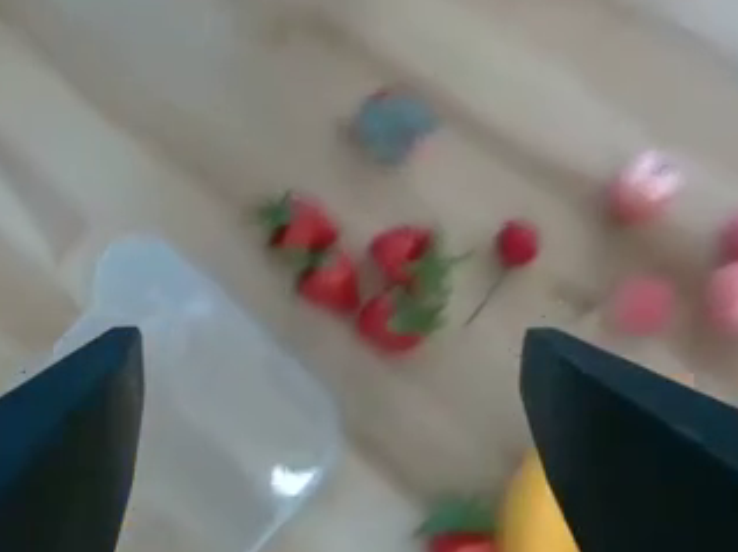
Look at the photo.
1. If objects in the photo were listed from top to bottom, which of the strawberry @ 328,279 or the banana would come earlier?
The strawberry
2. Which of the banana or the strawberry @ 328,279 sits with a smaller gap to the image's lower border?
The banana
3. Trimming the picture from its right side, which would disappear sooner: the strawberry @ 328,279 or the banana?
The banana
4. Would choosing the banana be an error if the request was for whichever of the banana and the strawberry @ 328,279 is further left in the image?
Yes
